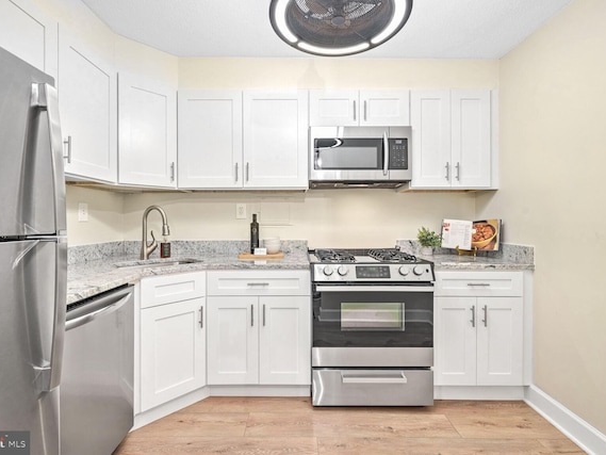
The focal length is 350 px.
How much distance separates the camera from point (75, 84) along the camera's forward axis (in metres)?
1.83

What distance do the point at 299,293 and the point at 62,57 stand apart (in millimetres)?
1832

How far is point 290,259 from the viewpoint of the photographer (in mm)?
2563

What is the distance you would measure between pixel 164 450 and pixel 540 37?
129 inches

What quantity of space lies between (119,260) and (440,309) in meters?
2.25

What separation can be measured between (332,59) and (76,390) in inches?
103

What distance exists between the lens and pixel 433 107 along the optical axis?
265 cm

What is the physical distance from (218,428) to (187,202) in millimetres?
1701

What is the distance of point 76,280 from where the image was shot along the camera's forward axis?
1.67 metres

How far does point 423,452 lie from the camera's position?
1840 millimetres

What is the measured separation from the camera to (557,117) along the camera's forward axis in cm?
209

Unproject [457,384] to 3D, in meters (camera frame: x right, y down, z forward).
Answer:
(1.01, 1.03, 2.33)

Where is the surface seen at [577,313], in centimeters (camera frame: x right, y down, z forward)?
(150, 47, 196)

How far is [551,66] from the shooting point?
2153mm

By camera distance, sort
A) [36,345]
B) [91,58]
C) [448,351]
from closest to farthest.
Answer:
[36,345] → [91,58] → [448,351]

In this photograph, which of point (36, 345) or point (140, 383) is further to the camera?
point (140, 383)

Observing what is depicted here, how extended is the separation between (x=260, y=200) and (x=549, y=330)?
7.16 feet

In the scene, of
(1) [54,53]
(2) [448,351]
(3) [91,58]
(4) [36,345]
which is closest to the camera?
(4) [36,345]

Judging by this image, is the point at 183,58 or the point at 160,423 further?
the point at 183,58

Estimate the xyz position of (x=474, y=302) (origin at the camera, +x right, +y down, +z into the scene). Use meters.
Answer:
(1.13, 0.49, 2.34)

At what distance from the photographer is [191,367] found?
2.23m

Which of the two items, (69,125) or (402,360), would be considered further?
(402,360)

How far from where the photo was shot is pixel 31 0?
165cm
